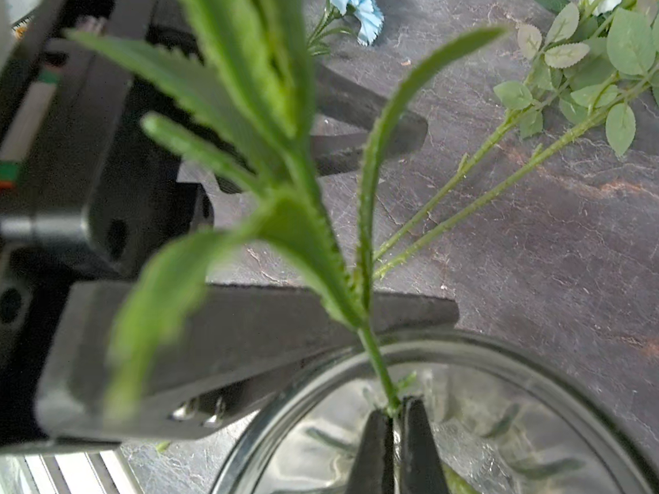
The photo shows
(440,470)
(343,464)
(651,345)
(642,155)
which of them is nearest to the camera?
(440,470)

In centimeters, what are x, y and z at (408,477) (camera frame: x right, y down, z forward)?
(1.5, 3.9, 7.2)

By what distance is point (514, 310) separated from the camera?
274 mm

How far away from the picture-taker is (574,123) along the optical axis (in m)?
0.27

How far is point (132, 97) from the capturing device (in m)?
0.09

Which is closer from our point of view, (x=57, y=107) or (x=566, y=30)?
(x=57, y=107)

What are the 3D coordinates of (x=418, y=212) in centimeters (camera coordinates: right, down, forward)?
(7.4, -2.7, 30.9)

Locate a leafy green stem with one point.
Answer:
(371, 352)

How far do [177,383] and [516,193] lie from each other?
28.8cm

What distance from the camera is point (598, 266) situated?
263 millimetres

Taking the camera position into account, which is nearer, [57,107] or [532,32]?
[57,107]

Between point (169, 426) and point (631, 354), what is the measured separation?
291 mm

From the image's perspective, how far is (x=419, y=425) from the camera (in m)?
0.08

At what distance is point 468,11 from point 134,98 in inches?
13.88

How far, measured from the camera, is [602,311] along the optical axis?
256mm

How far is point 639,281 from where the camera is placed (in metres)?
0.25

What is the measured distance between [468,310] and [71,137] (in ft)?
0.86

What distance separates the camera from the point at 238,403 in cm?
11.0
